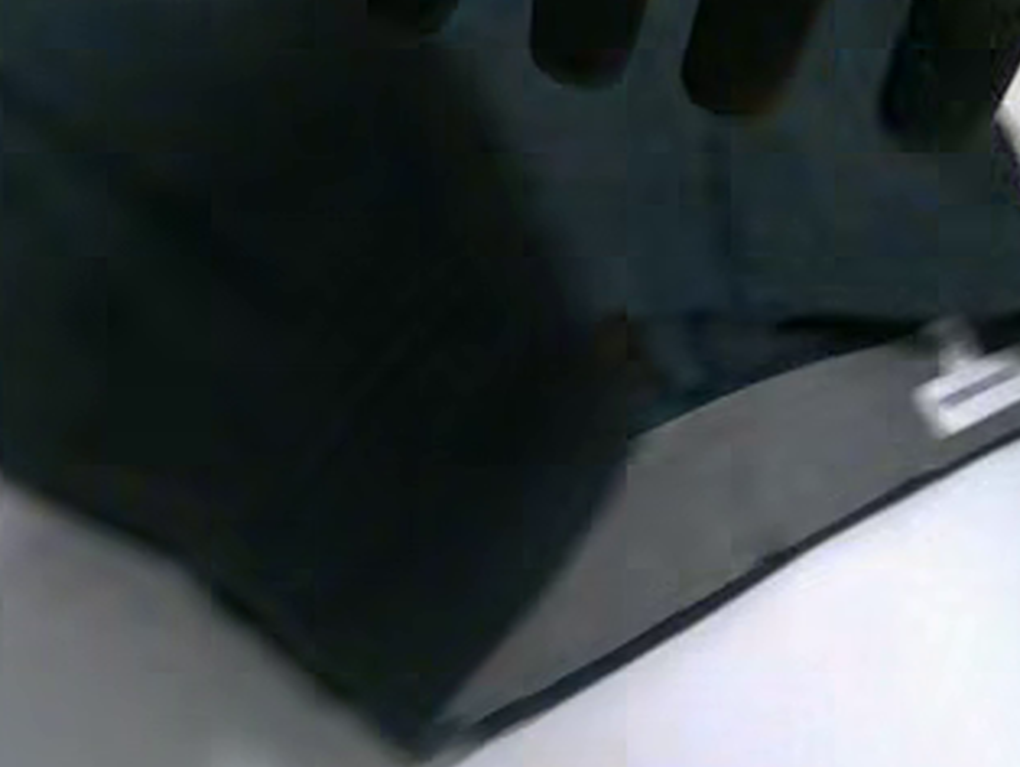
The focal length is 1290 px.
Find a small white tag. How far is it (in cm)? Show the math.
Location: (979, 388)
Edge pixels: (951, 325), (995, 413)
Apparent span = √((995 - 951)² + (413 - 325)²) = 98 px
Physical span ≈ 3.0 cm
Distance = focal length × physical span / apparent span = 1290 × 3.0 / 98 = 39.5 cm
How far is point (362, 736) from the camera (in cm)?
22.3
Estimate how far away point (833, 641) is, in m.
0.306
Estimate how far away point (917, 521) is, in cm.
35.1
